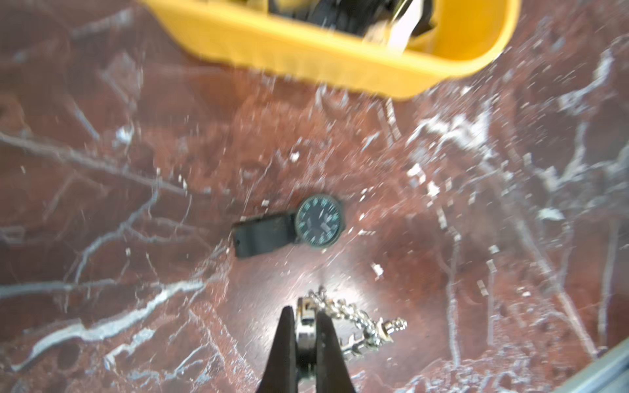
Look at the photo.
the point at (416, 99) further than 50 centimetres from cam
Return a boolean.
False
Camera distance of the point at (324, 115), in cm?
18 centimetres
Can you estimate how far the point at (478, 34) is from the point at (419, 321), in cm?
21 centimetres
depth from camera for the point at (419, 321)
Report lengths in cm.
19 centimetres
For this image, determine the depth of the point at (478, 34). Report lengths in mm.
153 millimetres
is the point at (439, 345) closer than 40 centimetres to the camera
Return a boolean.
True
